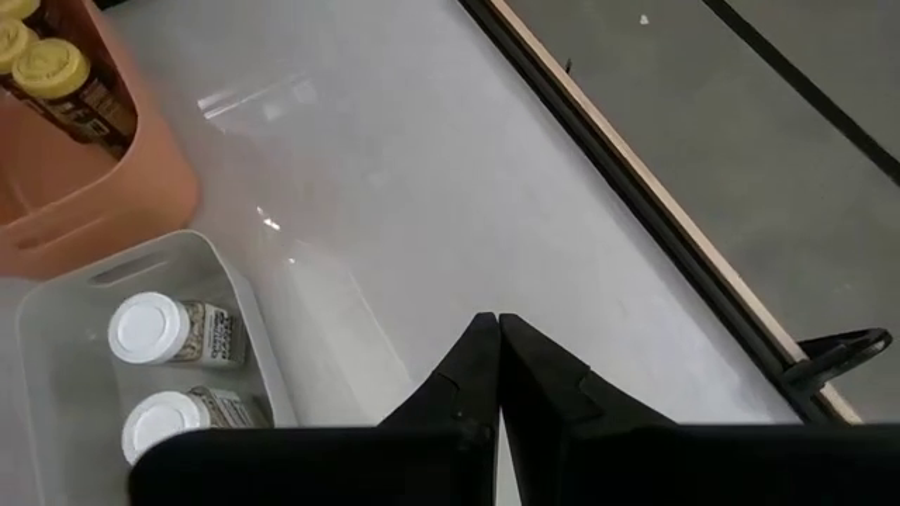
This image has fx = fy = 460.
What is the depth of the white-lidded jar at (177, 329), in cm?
31.4
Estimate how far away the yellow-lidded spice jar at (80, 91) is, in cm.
38.1
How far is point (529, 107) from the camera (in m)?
0.479
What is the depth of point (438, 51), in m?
0.503
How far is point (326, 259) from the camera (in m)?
0.419
